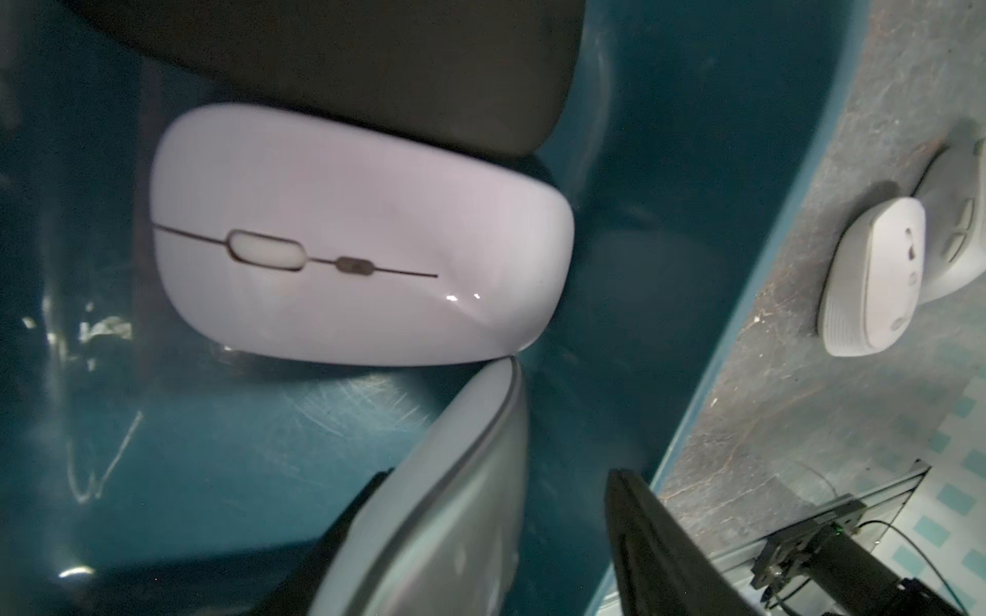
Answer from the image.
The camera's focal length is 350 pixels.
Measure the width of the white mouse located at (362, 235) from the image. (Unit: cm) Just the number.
5.6
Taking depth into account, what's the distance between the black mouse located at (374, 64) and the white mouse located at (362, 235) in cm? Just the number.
3.4
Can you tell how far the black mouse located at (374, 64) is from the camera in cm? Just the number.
7.2
